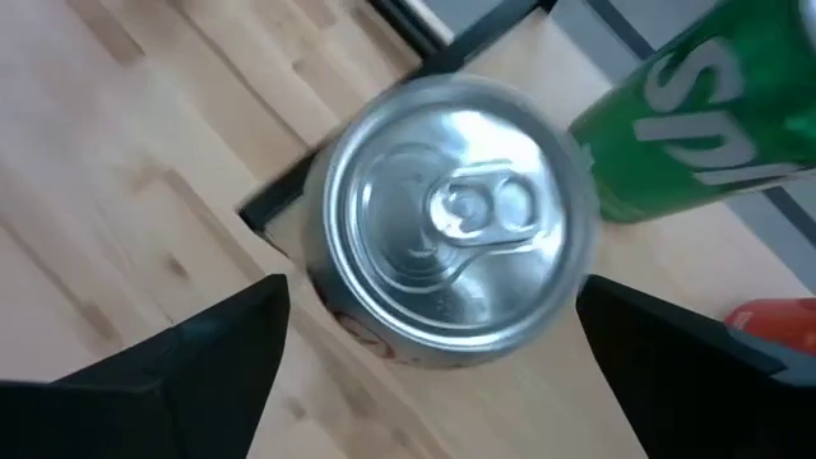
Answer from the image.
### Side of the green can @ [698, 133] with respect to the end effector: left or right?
right

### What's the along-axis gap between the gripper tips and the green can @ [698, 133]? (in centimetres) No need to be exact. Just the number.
4

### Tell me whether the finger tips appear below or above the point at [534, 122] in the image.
below

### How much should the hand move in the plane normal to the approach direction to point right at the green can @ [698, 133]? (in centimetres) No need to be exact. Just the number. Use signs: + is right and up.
[8, 4]

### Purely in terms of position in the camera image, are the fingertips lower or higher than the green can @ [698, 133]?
lower

